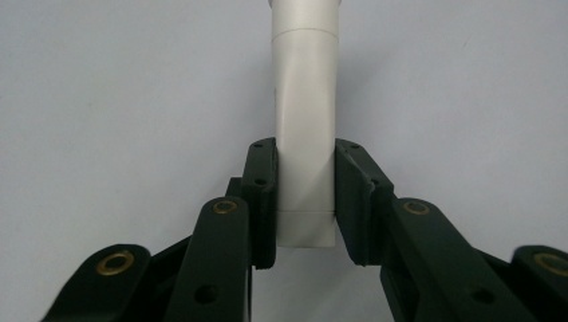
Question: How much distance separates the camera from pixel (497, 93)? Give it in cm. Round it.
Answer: about 13 cm

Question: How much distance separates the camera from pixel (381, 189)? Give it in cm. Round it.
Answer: about 7 cm

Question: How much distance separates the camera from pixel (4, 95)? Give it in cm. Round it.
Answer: about 18 cm

